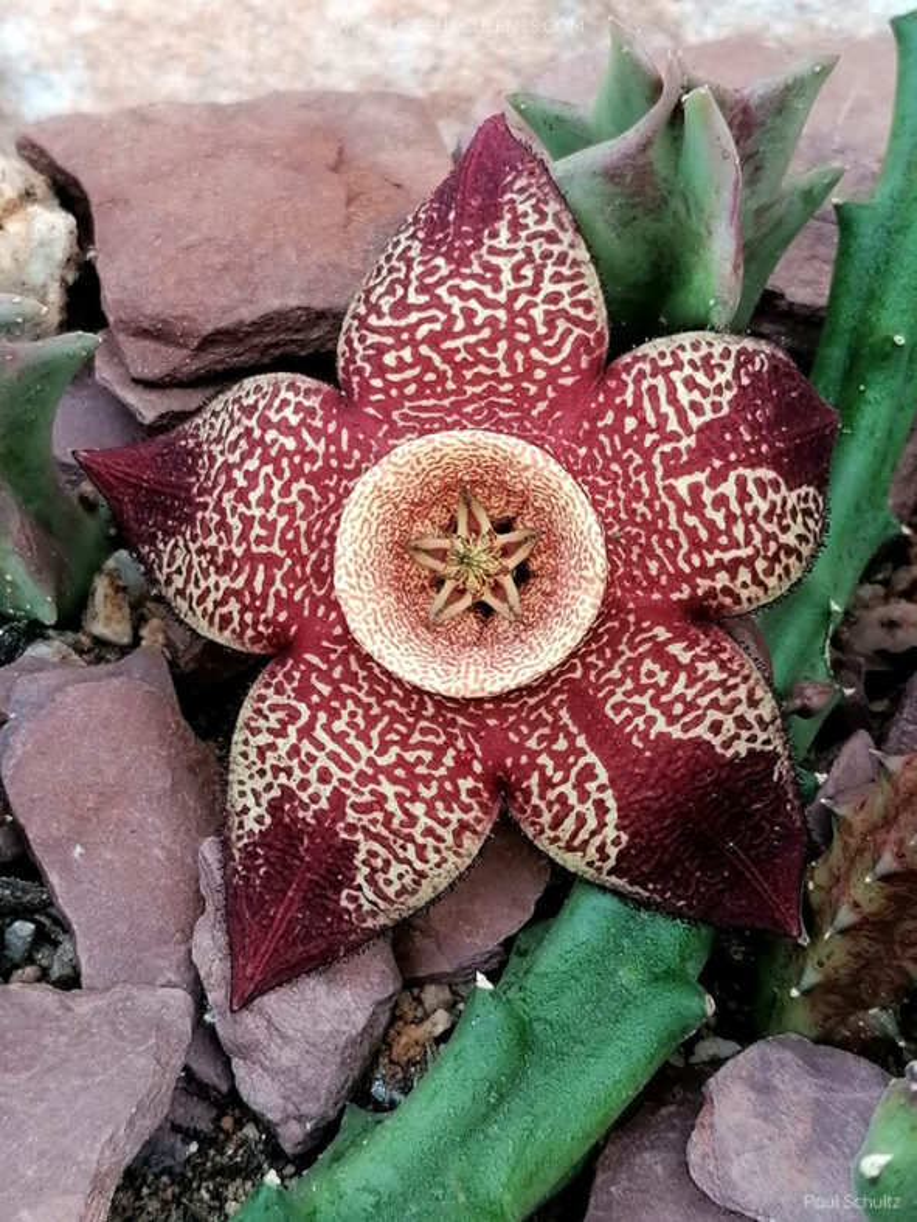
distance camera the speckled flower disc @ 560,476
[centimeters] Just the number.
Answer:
16.8
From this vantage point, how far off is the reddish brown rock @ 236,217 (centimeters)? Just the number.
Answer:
19.9
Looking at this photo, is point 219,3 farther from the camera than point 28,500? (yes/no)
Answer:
yes
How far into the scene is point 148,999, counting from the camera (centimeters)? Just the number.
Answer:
16.9
